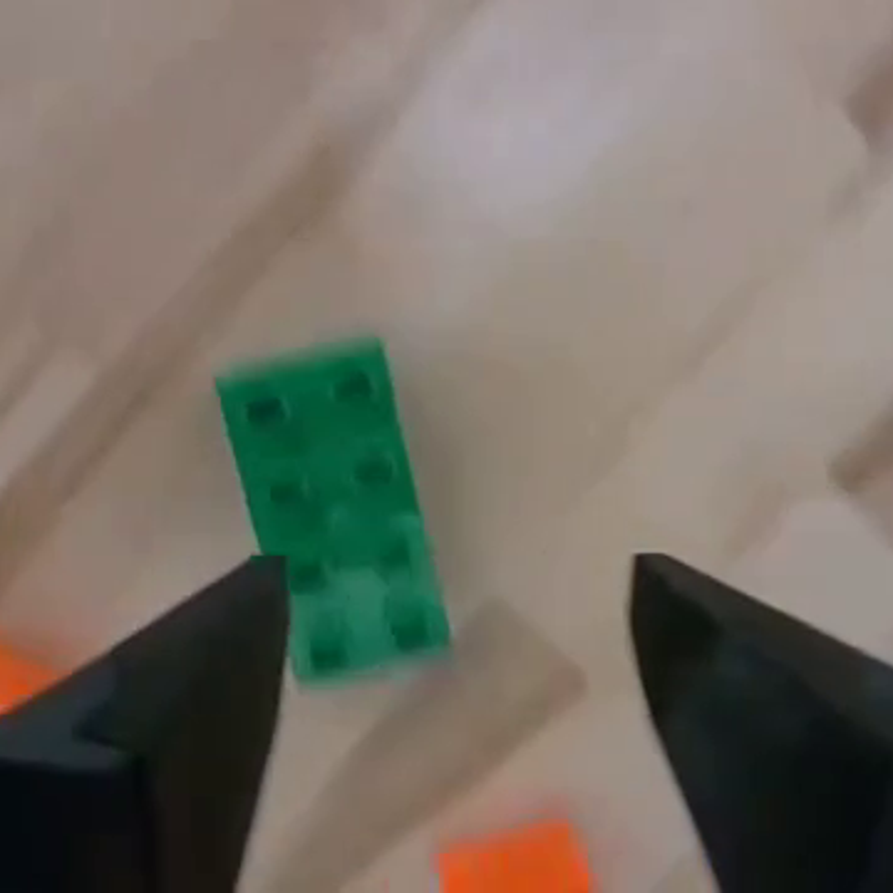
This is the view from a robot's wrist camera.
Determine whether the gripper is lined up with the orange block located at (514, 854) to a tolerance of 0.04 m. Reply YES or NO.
NO
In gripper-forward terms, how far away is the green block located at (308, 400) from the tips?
0.037 m
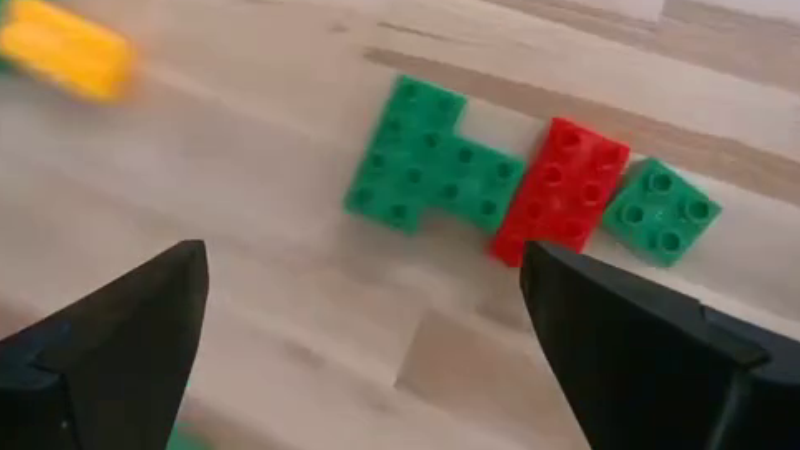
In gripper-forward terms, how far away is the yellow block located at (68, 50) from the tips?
0.175 m
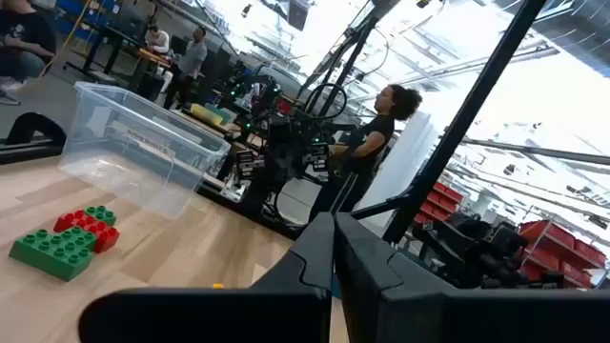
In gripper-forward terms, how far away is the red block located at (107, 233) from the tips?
0.244 m
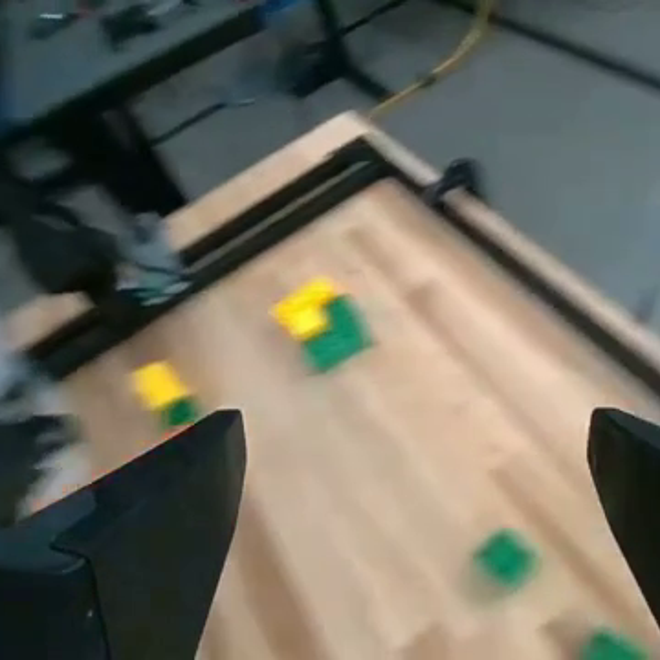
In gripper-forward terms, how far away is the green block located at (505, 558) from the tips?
0.242 m
